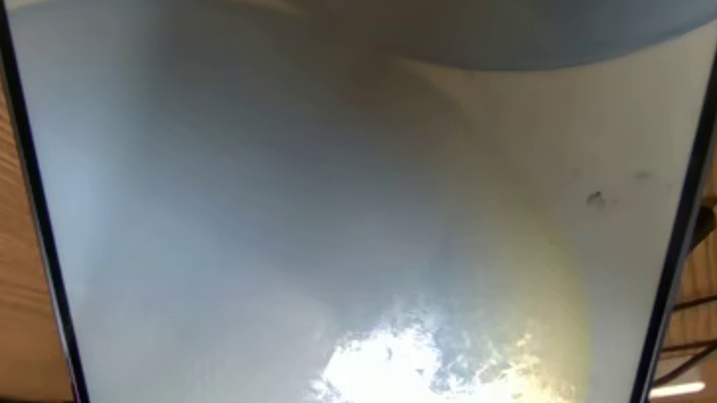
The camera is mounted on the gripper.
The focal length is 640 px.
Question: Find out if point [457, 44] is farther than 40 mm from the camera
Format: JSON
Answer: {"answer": true}

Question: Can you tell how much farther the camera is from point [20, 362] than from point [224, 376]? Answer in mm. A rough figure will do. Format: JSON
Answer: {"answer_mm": 286}

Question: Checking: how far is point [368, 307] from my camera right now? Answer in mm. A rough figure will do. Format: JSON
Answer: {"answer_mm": 77}

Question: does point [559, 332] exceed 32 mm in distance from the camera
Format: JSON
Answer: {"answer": true}

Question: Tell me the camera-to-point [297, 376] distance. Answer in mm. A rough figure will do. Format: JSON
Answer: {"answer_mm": 81}

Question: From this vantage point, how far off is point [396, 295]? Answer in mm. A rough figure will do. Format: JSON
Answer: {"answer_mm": 77}

